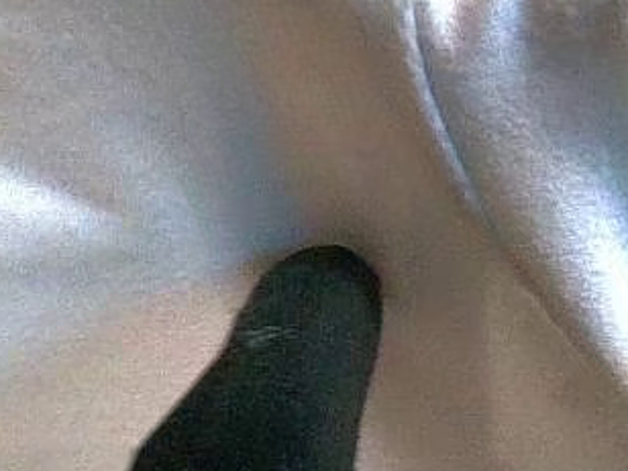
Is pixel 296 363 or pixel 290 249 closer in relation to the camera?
pixel 296 363

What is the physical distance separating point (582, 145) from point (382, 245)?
0.098ft

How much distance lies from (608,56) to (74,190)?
63mm

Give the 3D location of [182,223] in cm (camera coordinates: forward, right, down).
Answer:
(10.4, -1.6, -0.2)

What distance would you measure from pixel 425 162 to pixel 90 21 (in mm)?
37

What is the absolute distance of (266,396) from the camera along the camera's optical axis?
0.070 metres

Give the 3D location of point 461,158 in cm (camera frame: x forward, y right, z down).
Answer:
(7.7, 1.4, -0.7)

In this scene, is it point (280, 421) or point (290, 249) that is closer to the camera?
point (280, 421)

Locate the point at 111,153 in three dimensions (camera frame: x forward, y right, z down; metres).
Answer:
(0.099, -0.023, -0.009)

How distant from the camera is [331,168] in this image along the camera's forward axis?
93 mm

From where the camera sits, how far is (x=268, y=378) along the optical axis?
0.072 m

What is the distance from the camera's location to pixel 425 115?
7.7 centimetres

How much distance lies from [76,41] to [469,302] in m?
0.051

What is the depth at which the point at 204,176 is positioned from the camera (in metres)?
0.100

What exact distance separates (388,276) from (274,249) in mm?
15

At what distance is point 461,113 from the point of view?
74 mm

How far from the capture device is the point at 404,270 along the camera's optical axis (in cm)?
9.7

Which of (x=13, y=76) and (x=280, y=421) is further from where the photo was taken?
(x=13, y=76)

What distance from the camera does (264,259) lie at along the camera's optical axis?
0.105 m

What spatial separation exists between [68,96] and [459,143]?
0.044 metres

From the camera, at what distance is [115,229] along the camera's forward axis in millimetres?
105
